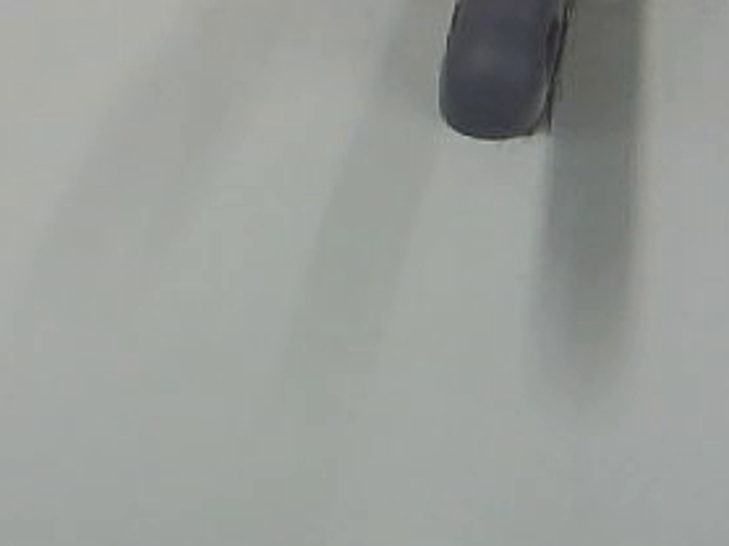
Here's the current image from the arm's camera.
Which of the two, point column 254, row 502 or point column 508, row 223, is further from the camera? Point column 508, row 223 is further.
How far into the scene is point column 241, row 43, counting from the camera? About 21.3 inches.
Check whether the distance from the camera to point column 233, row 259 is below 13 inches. No.
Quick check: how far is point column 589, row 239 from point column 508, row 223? roughly 1.1 inches
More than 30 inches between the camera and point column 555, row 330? No.
